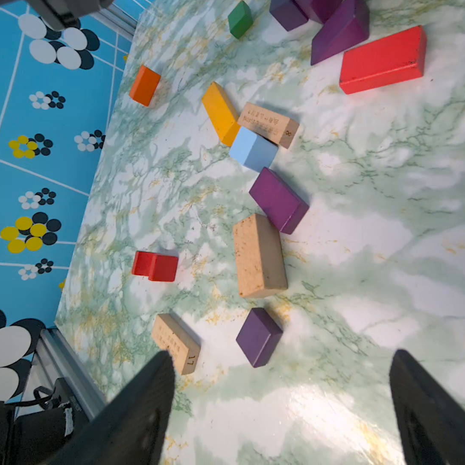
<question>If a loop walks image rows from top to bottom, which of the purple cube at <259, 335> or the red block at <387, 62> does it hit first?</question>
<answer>The red block</answer>
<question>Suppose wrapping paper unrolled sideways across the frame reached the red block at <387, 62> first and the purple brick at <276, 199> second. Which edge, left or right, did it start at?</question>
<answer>Right</answer>
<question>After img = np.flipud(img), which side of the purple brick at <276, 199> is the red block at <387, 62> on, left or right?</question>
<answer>Right</answer>
